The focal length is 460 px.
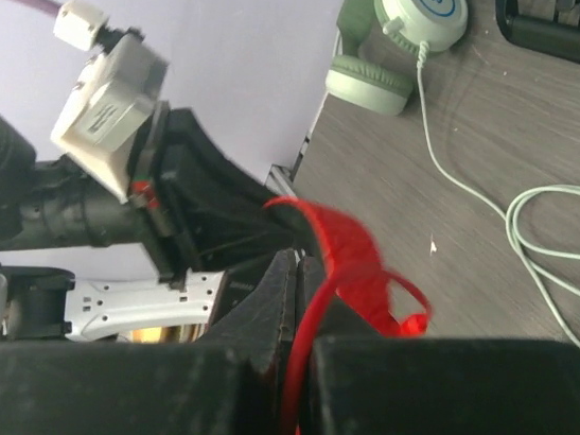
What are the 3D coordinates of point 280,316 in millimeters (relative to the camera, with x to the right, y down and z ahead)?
(-2, 20, 92)

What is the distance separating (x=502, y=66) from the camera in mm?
437

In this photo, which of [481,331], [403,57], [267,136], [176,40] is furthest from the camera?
[267,136]

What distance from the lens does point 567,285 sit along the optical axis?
34.8 centimetres

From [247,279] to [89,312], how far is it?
0.26 metres

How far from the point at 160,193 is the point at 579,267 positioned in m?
0.32

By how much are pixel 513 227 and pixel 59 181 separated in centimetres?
35.7

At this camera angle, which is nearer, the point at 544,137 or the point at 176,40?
the point at 544,137

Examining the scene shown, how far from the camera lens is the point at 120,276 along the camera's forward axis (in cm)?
86.0

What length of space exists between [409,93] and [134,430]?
1.848ft

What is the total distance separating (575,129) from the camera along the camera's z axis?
36.9 centimetres

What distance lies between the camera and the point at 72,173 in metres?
0.27

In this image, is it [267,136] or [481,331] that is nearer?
[481,331]

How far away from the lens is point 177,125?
0.26 metres

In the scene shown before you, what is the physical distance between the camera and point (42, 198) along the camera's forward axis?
268mm

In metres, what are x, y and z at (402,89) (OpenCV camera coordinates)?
(0.126, -0.143, 0.506)

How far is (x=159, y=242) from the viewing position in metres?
0.27

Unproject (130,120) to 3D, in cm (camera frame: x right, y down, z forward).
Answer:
(-7.1, -4.3, 20.5)

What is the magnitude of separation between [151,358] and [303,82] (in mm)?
786

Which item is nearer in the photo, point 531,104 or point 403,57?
point 531,104

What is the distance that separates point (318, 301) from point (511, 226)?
365mm

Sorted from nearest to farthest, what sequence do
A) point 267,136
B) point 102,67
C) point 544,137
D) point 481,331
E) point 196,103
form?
point 102,67 → point 544,137 → point 481,331 → point 196,103 → point 267,136

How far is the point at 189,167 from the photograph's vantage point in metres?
0.25
